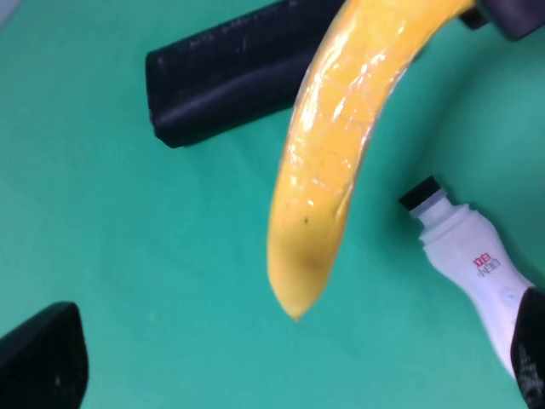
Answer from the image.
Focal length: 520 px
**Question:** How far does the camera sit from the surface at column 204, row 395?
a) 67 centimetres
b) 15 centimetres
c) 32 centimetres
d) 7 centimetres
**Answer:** c

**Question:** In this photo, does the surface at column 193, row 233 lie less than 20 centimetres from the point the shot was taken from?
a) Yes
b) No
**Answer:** b

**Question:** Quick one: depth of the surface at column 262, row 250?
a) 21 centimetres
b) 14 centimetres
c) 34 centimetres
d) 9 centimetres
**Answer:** c

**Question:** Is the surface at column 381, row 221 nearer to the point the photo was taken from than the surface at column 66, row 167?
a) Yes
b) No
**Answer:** a

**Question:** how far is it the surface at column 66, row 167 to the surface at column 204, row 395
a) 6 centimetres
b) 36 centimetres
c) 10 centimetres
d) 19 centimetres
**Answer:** d

